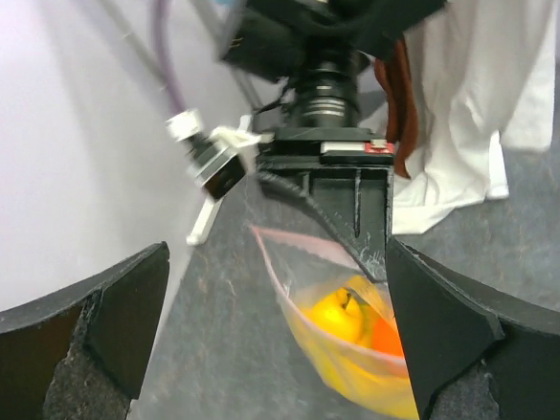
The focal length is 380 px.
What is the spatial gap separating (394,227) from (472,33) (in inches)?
11.69

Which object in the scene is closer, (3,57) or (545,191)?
(3,57)

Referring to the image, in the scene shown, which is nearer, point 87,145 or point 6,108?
point 6,108

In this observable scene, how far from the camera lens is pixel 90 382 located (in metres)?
0.09

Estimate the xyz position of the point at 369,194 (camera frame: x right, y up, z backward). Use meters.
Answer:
(0.065, 0.011, -0.272)

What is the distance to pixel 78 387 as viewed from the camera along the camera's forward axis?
0.272 feet

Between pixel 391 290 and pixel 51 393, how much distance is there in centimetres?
11.2

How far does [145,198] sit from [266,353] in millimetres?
340

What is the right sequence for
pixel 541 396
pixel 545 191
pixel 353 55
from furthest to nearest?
1. pixel 545 191
2. pixel 353 55
3. pixel 541 396

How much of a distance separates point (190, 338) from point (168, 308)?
0.09 metres

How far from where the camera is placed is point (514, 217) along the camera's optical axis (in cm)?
54.2

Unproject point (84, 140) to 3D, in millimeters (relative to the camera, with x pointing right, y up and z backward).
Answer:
(-296, 106, -563)

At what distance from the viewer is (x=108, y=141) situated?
0.60 metres

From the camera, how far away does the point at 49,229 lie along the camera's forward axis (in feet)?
1.68

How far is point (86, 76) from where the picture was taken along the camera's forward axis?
56.9 centimetres

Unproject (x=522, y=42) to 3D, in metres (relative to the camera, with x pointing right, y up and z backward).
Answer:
(0.231, 0.160, -0.351)

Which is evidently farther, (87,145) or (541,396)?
(87,145)

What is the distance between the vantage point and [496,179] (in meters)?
0.57

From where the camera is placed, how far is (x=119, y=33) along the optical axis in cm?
58.8

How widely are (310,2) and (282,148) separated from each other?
0.11 metres

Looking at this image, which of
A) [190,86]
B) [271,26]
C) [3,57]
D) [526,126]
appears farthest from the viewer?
[190,86]

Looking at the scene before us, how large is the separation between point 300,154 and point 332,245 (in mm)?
71

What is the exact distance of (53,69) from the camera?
52.0 cm
